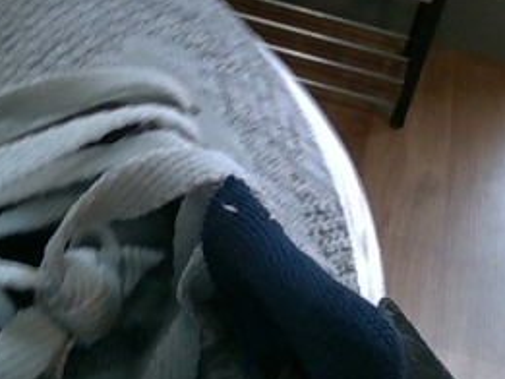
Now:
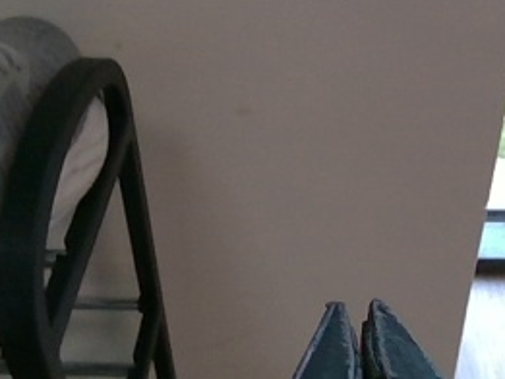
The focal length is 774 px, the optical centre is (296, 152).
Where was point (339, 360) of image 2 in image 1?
on the gripper
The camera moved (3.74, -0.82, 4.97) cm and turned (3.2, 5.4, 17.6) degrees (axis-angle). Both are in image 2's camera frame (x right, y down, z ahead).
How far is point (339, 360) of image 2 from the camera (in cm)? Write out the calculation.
Same point in image 1: it moves with the camera, so can't triangulate
Depth by eye ≈ 8.4 cm
